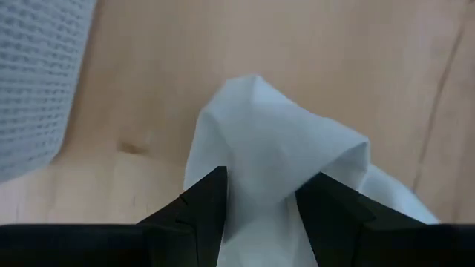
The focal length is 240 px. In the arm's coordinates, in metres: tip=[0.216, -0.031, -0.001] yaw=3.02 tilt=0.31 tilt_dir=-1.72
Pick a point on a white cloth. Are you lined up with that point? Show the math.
White cloth: at (276, 144)
Going straight down, the gripper lands at: (261, 177)
Gap right in the picture ≈ 0.004 m
Gap up in the picture ≈ 0.016 m
Picture right, in the arm's axes = (cos(yaw), sin(yaw)) = (cos(3.02), sin(3.02)) = (-0.993, 0.121)
Picture up, in the arm's axes = (-sin(yaw), cos(yaw)) = (-0.121, -0.993)
Move = gap right × picture right + gap up × picture up = 0.004 × (-0.993, 0.121) + 0.016 × (-0.121, -0.993) = (-0.006, -0.015) m
Target = tip + move = (0.216, -0.031) + (-0.006, -0.015) = (0.210, -0.046) m
Length of the move = √((-0.006)² + (-0.015)²) = 0.016 m
Lined up (within 0.02 m)? 0.016 < 0.02, so yes
